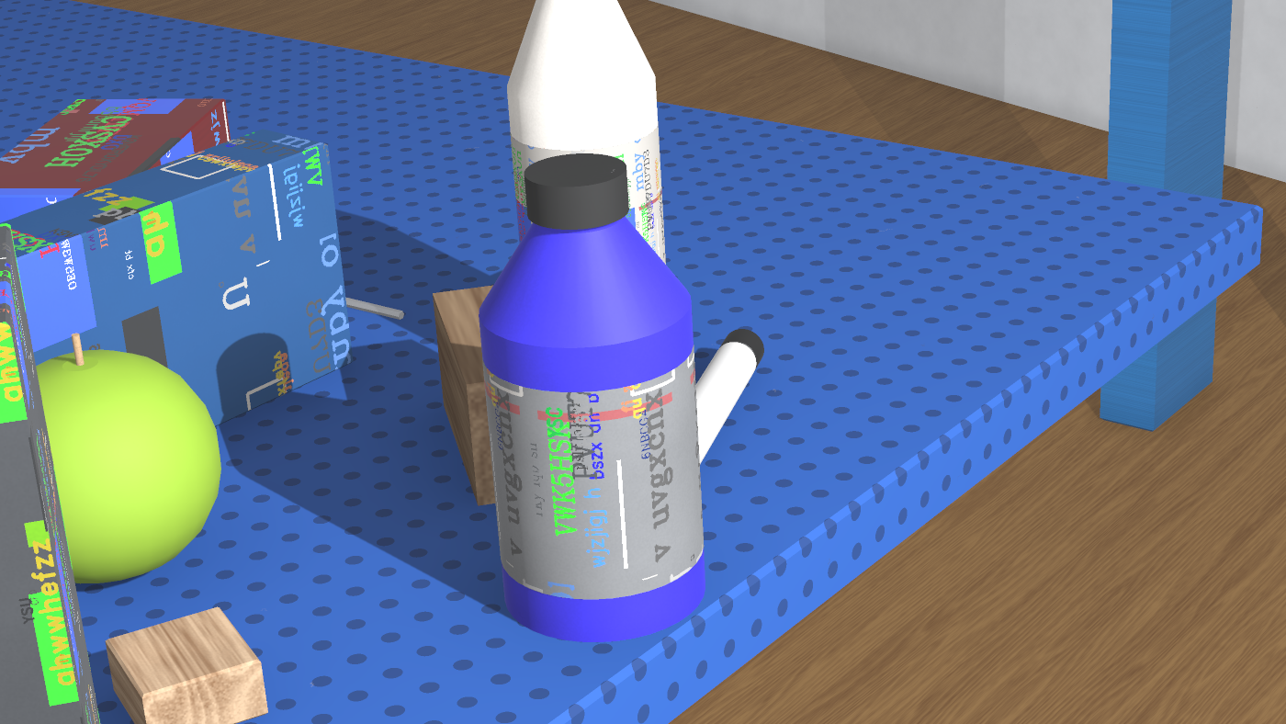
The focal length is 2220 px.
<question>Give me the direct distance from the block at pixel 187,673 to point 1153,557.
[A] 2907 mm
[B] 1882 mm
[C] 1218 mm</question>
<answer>B</answer>
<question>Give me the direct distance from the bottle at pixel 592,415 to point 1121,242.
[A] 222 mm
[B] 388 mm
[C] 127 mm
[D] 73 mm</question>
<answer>B</answer>
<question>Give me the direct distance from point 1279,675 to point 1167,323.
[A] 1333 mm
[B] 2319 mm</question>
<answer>A</answer>
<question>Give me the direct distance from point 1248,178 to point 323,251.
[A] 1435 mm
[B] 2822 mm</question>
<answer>B</answer>
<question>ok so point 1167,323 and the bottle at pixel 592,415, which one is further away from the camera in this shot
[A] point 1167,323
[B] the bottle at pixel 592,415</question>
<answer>A</answer>
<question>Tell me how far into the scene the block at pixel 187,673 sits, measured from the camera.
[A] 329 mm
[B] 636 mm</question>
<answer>B</answer>
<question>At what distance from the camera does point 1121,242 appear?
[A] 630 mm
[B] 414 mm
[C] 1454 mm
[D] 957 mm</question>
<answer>D</answer>
